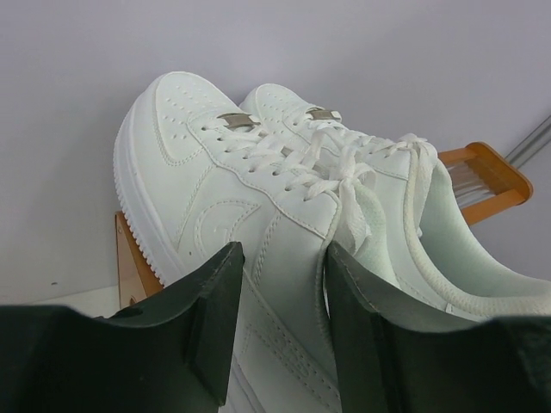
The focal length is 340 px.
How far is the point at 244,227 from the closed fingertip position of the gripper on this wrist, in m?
0.02

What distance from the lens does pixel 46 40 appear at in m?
0.23

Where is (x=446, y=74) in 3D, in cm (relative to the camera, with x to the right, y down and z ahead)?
(21.7, -17.3, 43.4)

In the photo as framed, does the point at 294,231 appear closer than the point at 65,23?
Yes

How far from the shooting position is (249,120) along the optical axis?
8.26 inches

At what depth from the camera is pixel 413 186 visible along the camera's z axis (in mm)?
180

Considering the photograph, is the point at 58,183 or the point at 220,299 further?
the point at 58,183

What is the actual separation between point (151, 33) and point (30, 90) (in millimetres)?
99

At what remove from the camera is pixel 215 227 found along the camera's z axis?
16.1cm

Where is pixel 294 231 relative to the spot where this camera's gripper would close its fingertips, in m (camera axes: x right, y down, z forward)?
(0.005, -0.009, -0.011)

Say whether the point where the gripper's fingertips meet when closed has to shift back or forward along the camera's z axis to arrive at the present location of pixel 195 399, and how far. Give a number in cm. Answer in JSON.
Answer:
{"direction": "back", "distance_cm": 7.0}

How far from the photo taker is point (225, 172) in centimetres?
17.0

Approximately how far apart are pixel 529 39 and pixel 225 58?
0.42 meters

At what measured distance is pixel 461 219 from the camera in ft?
0.69

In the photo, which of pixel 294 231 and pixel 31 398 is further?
pixel 294 231

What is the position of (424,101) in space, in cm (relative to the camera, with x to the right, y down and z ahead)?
(19.9, -14.6, 45.9)

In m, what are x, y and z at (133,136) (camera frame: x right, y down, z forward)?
(-0.092, -0.044, 0.210)

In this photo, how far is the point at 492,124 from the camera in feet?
1.96

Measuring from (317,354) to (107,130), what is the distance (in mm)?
269

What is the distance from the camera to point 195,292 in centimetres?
8.8

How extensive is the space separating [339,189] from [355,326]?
70mm

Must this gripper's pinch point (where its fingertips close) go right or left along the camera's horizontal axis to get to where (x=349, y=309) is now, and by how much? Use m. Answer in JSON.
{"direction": "right", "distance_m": 0.018}

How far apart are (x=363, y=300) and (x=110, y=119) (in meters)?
0.29

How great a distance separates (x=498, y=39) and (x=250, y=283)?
1.541 ft

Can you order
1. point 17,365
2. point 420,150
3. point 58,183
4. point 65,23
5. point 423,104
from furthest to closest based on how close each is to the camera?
point 423,104 > point 58,183 > point 65,23 > point 420,150 > point 17,365

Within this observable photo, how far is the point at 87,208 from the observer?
0.36 meters

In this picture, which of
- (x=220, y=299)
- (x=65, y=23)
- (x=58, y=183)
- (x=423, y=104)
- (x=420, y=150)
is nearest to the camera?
(x=220, y=299)
